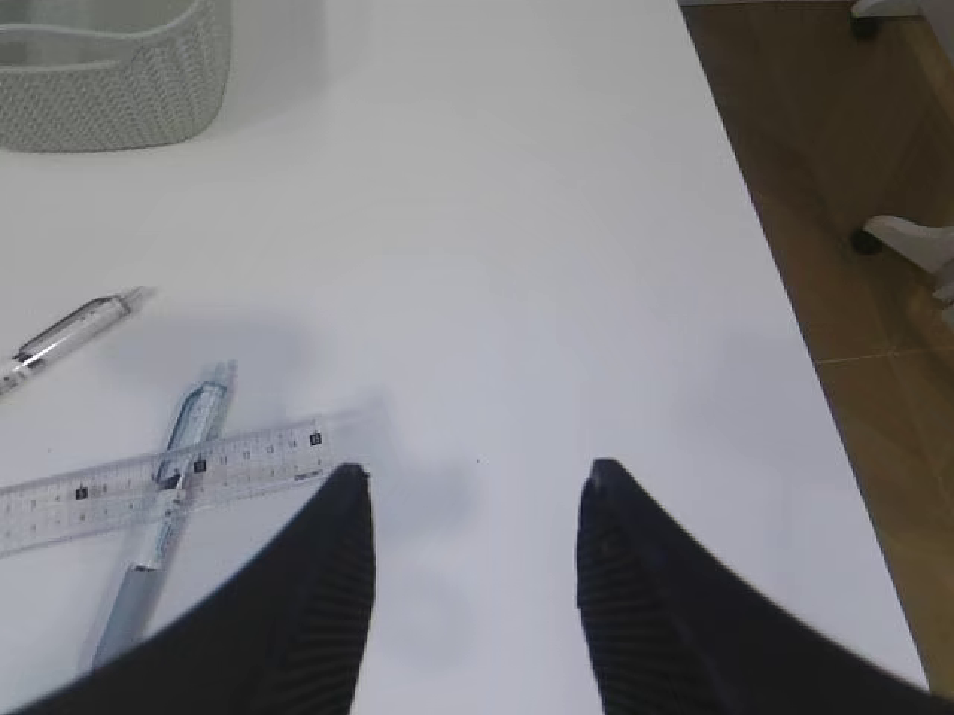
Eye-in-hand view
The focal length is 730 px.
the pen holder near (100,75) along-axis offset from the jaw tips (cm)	24.6
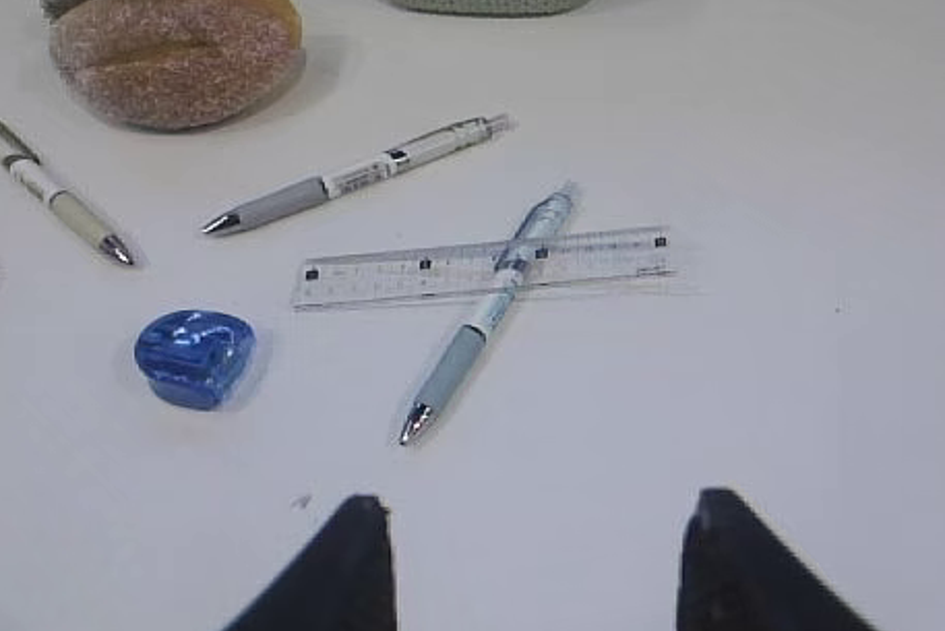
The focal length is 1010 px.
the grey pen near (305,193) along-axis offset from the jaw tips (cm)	33.7
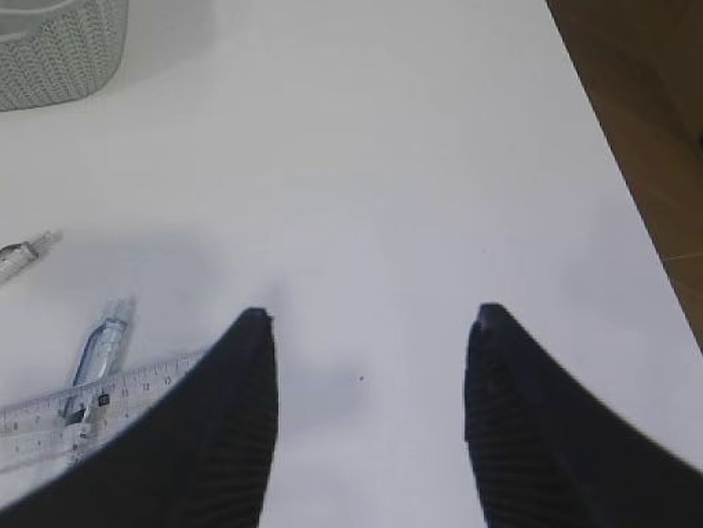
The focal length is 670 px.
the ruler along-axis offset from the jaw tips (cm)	14.1
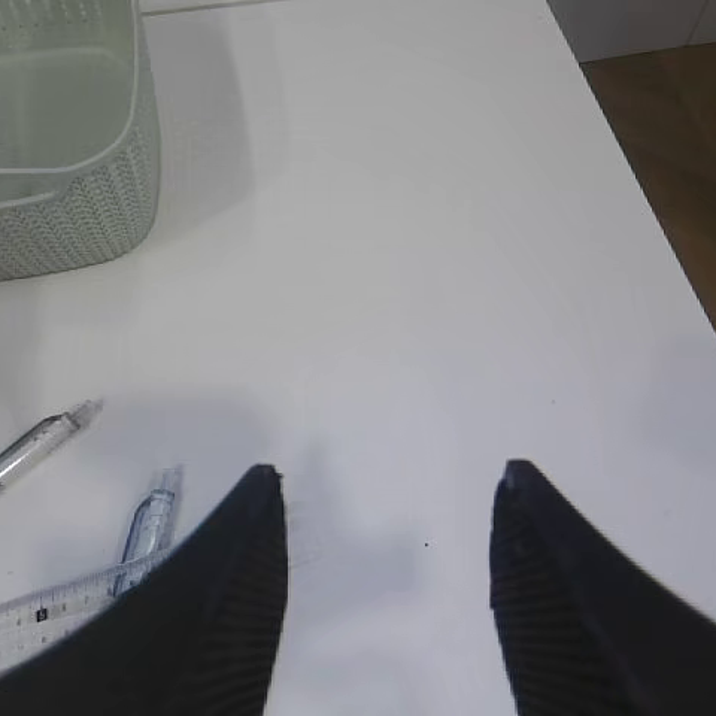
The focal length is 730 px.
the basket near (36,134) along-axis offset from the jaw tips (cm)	37.1
